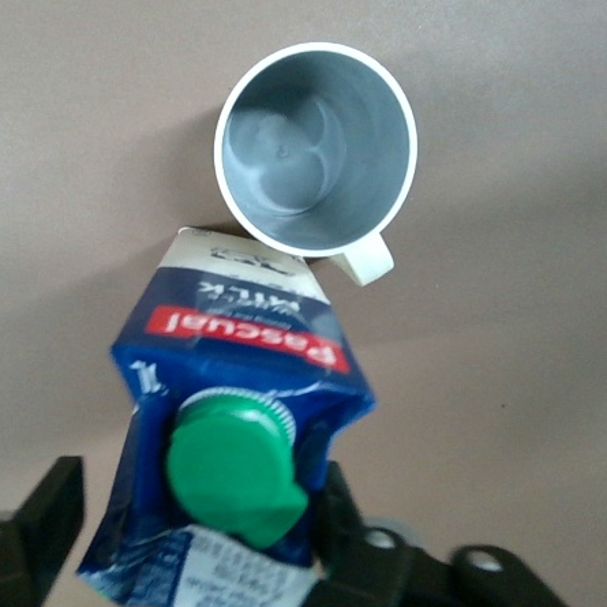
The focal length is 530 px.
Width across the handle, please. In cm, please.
2.2
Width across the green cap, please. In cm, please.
3.6
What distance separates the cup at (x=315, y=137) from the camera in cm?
29.6
